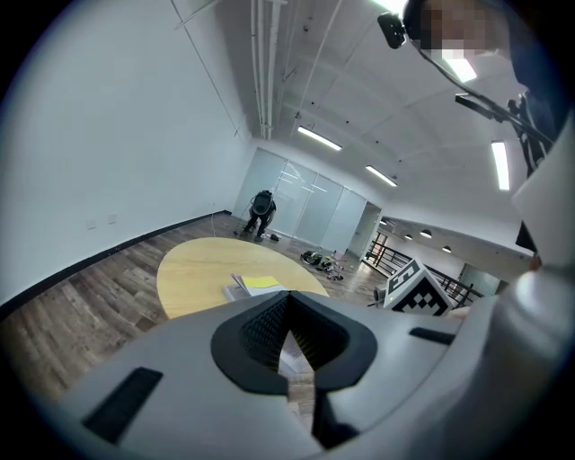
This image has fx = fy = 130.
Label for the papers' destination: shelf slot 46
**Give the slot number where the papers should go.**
Slot 46

**Please compare pixel (288,108) and pixel (251,186) and say which is nearer to the camera.**
pixel (288,108)

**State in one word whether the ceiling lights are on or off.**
On

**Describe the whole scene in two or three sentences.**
A gripper's wide-angle view shows a large indoor room with white walls, a wood-look floor and bright strip lights on the ceiling. A pale yellow round-edged table with some papers on it stands just beyond the gripper, and frosted glass panels and a dark railing are in the background. A person, whose face is blurred out, is partly visible at the top right.

**Compute the depth of the point at (256,287) in camera coordinates. (Unit: feet) Just the number.**
1.2

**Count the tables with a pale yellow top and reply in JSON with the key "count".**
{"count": 1}

